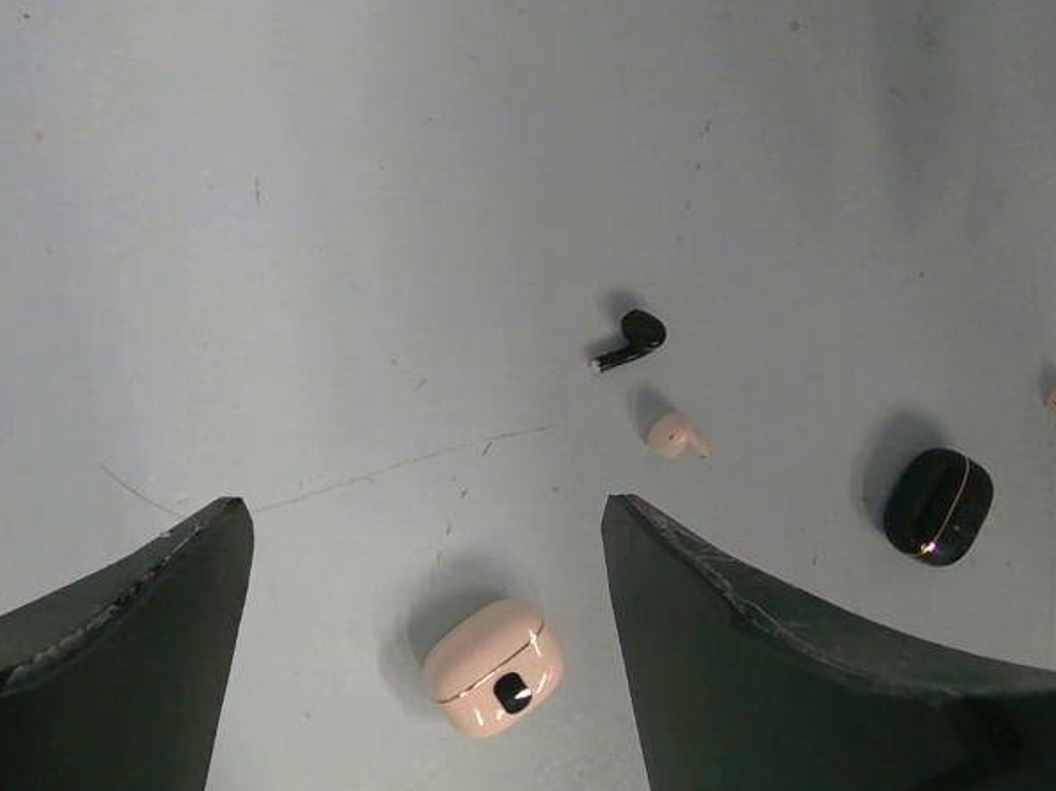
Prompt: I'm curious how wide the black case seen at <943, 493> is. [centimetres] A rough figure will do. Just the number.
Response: 4

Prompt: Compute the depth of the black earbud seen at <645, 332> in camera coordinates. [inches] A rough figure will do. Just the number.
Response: 12

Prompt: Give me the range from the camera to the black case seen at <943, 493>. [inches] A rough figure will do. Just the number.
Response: 14

